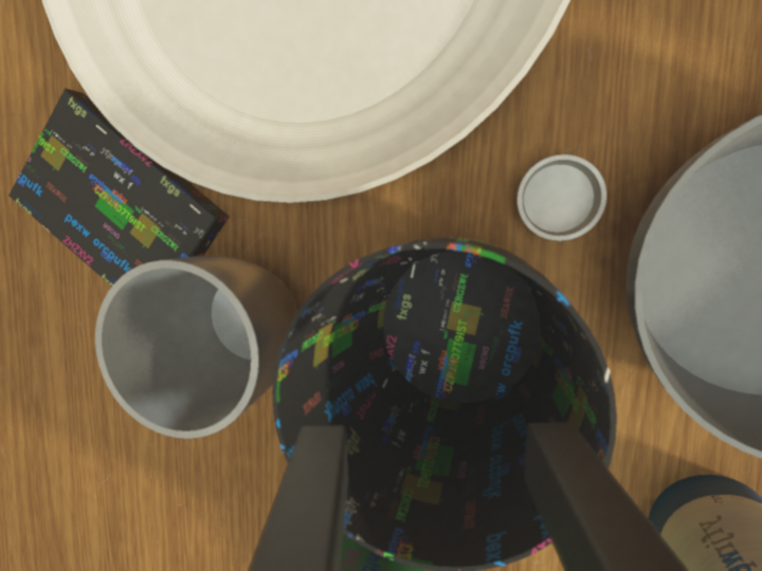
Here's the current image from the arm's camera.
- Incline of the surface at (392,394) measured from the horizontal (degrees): 81
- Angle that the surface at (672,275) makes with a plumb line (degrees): 90
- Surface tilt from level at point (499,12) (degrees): 27
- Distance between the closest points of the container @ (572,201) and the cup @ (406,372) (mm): 13
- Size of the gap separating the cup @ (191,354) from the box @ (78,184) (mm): 12
